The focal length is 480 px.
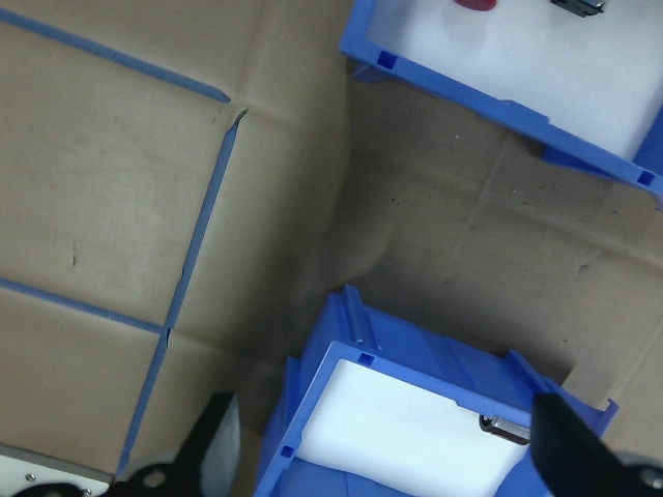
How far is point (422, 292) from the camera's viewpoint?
478 millimetres

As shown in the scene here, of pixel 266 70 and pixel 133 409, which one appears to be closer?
pixel 266 70

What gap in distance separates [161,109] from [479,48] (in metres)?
0.28

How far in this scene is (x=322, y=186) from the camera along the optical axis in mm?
442

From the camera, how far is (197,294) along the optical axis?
46.7 cm

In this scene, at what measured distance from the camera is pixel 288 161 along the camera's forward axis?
0.43 metres

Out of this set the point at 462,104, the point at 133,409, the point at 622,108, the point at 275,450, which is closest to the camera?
the point at 462,104

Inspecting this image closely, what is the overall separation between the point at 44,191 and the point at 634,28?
53.7 cm

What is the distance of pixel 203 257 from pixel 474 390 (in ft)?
0.88

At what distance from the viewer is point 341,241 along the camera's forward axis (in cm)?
45.9

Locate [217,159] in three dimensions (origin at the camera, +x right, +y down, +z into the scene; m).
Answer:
(-0.107, -0.080, 0.430)

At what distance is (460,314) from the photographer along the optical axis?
48.7 centimetres

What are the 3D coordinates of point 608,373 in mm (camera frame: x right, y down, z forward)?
(294, 134, 516)

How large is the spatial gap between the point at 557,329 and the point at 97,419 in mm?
489

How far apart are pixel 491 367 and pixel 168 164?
13.83 inches

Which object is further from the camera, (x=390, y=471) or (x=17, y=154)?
(x=390, y=471)

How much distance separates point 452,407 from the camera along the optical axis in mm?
500

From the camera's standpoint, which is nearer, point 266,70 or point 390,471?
point 266,70

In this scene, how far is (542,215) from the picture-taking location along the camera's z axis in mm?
461

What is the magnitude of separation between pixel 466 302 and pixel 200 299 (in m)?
0.27

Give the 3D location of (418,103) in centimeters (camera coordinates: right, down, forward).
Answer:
(7.3, -12.9, 42.5)

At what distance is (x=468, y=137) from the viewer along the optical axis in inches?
17.15

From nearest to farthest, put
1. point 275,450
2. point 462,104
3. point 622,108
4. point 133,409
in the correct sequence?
point 462,104
point 275,450
point 622,108
point 133,409
